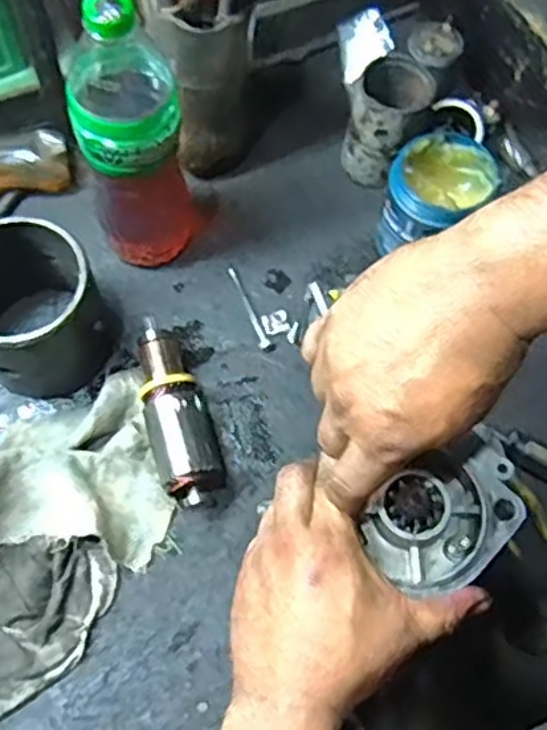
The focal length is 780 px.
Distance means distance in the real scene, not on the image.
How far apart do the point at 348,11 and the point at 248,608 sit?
0.63 m

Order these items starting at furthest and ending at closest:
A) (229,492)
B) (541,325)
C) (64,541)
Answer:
(229,492)
(64,541)
(541,325)

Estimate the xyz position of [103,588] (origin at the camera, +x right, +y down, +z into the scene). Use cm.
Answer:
(-13.2, 17.4, 60.2)

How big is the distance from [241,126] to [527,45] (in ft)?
0.90

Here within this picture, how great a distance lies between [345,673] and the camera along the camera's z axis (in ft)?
1.42

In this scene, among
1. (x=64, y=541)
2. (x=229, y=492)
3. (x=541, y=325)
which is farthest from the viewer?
(x=229, y=492)

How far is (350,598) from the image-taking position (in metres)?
0.44

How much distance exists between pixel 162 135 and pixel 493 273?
0.30 metres

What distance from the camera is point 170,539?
0.62m

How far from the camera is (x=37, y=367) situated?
58.8 centimetres

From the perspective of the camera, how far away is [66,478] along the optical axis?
58.9 cm

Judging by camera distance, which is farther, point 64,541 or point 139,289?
point 139,289

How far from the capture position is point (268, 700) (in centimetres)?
42.1

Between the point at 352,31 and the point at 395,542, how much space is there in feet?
1.85

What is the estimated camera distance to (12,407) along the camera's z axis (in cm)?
65.5

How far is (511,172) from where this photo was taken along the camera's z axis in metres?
0.77

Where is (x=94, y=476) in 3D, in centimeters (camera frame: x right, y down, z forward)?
(-14.1, 8.8, 60.9)

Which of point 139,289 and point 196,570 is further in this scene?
point 139,289

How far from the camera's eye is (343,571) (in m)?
0.45

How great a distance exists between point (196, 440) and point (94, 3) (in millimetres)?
315

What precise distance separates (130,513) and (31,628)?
11.0 centimetres

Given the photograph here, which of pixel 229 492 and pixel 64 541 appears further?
pixel 229 492

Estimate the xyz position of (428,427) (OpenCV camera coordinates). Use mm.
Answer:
(75, 30, 380)
